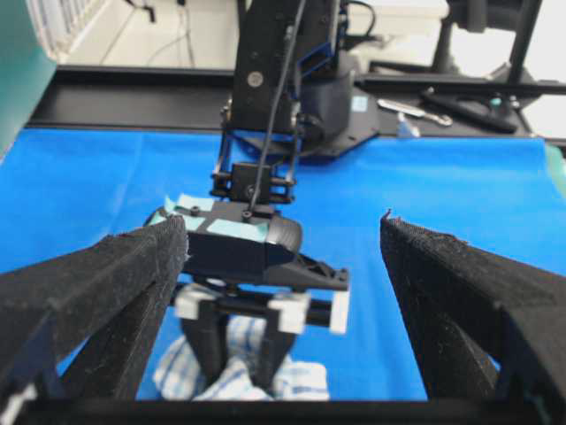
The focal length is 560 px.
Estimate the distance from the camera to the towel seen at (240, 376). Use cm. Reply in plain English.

Looking through the camera, the towel seen at (240, 376) is about 39.2 centimetres away.

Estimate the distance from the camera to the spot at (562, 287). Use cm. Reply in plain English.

Looking through the camera, the spot at (562, 287) is about 9.9 centimetres away.

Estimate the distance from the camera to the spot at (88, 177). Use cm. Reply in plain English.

Looking through the camera, the spot at (88, 177) is about 67.7 centimetres away.

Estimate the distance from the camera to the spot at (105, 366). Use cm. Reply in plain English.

Looking through the camera, the spot at (105, 366) is about 12.8 centimetres away.

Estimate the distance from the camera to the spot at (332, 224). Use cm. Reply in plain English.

Looking through the camera, the spot at (332, 224) is about 61.4 centimetres away.

